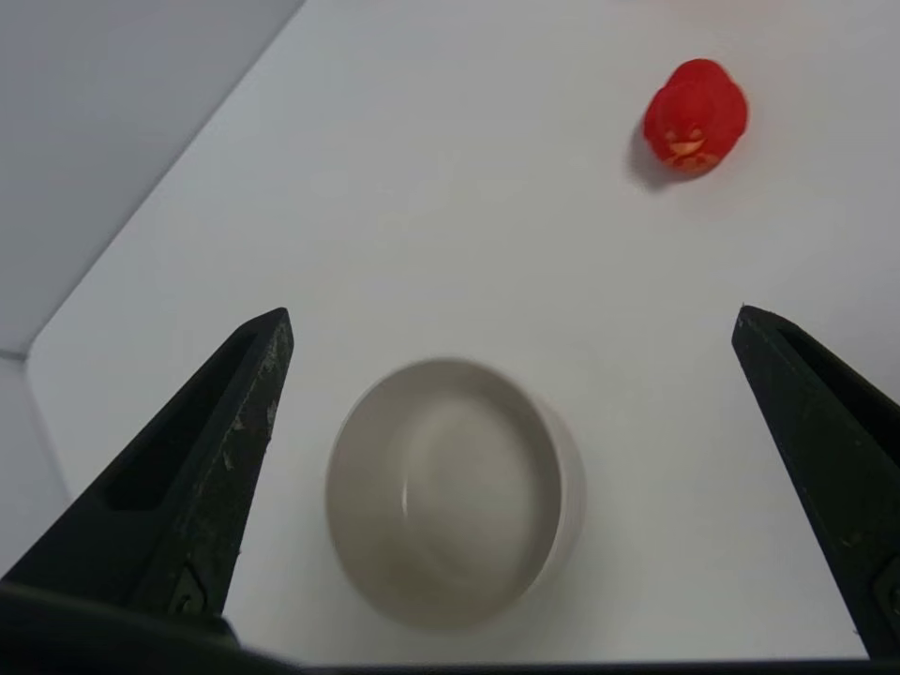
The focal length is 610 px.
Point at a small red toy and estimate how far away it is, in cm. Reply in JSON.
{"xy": [695, 120], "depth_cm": 25.8}
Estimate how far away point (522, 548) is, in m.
0.279
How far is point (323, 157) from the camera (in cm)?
39.9
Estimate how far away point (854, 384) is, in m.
0.091
